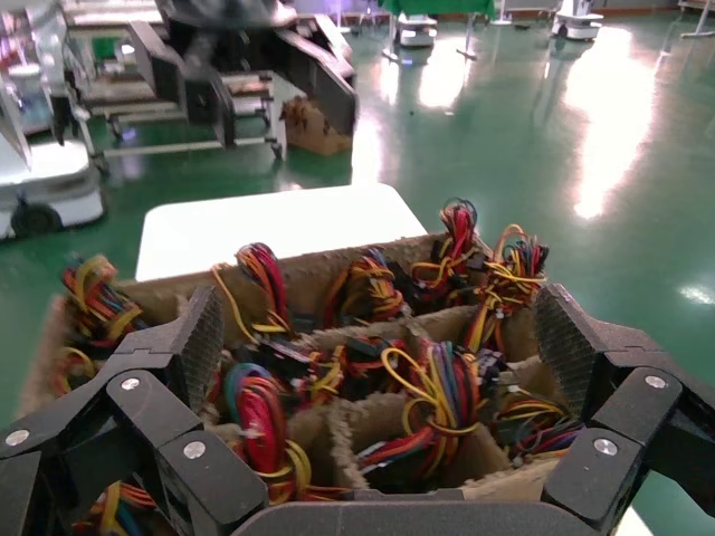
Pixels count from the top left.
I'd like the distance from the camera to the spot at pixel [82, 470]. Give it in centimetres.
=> It's about 9.0 centimetres away.
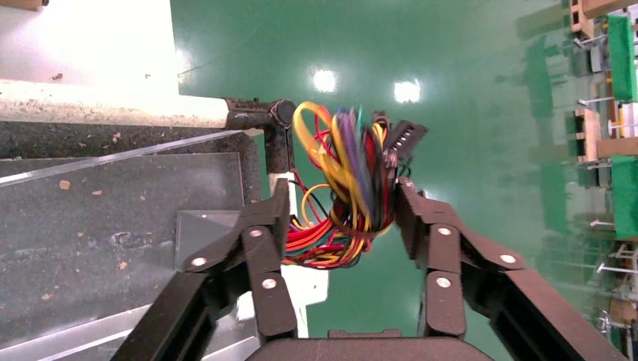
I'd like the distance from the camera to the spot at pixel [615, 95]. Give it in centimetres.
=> It's about 367.1 centimetres away.
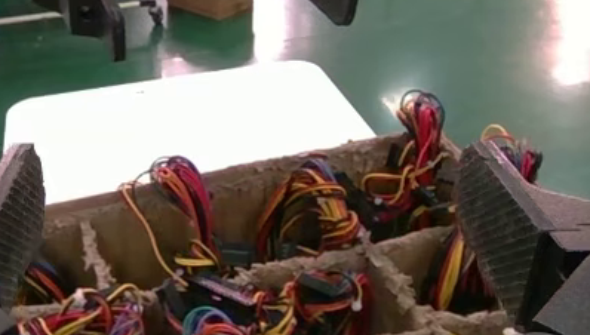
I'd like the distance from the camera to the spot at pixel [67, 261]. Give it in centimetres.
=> It's about 46.3 centimetres away.
